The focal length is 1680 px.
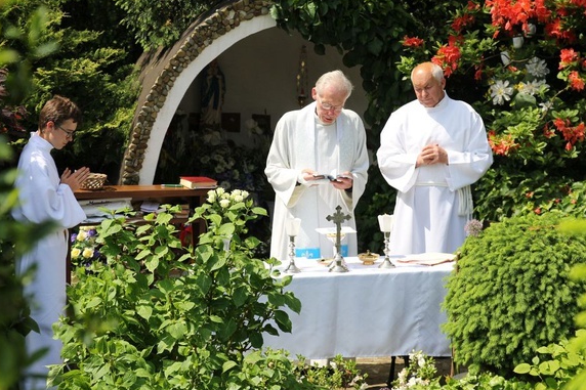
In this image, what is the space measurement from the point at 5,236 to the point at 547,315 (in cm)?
517

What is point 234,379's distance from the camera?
6.04 meters

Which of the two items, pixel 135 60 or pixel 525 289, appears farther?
pixel 135 60

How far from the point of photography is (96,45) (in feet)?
51.9

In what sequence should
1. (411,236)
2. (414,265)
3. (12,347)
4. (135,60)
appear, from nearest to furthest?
(12,347) → (414,265) → (411,236) → (135,60)

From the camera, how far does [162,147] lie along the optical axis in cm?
1662

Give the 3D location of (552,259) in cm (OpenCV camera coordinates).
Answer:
(111, 28, 721)

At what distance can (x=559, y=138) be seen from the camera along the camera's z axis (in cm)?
1296

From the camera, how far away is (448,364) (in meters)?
10.9

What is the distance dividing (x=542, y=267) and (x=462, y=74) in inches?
273

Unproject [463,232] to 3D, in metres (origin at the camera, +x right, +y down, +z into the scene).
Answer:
(1.10, 0.24, 10.88)

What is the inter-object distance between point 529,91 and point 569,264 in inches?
241

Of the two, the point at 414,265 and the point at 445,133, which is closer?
the point at 414,265

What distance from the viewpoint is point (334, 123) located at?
10.9 metres

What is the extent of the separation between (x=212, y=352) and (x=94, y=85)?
8896 mm

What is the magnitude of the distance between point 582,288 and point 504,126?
19.9 feet

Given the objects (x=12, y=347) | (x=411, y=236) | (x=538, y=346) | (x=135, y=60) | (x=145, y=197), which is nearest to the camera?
(x=12, y=347)

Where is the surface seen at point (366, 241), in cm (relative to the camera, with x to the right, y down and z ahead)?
(63, 40, 1451)

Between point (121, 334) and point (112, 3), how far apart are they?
982 cm

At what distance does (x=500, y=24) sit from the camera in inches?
518

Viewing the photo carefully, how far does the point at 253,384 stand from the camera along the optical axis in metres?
6.10

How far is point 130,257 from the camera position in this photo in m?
6.64
